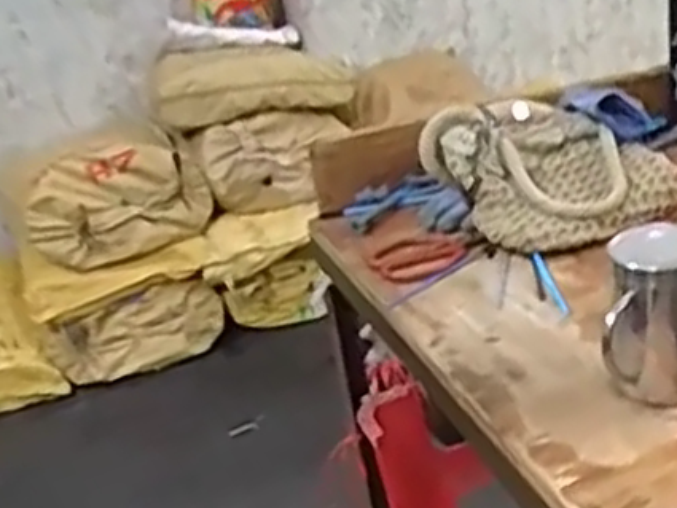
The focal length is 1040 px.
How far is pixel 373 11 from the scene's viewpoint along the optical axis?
2.527 m

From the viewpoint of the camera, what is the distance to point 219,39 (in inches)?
95.29

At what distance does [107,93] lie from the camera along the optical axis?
2629 millimetres

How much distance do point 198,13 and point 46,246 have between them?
25.44 inches

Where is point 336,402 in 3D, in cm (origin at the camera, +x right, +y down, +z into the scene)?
(-0.2, 29.4, 206.7)

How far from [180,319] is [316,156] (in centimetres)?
124.5

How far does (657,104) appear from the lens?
4.007ft

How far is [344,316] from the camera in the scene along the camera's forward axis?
4.105ft

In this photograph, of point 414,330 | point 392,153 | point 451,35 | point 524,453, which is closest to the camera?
point 524,453

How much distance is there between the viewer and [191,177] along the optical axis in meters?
2.239

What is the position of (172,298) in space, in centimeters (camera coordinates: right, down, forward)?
(-35.5, 9.9, 231.9)

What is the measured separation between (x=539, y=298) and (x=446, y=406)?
318 millimetres

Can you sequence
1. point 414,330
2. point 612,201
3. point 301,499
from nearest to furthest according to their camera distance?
point 414,330
point 612,201
point 301,499

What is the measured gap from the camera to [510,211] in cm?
103.3

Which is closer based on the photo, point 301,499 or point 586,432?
point 586,432

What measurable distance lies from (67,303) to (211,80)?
0.557 metres

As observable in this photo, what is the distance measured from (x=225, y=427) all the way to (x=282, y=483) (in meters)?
0.300

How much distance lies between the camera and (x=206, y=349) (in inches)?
93.21

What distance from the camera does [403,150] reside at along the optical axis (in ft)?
3.767

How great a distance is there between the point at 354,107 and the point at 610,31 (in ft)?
2.682

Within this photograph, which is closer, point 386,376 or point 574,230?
point 574,230

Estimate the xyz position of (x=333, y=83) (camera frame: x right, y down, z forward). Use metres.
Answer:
(-0.007, -0.377, 2.356)

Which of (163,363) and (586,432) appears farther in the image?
(163,363)
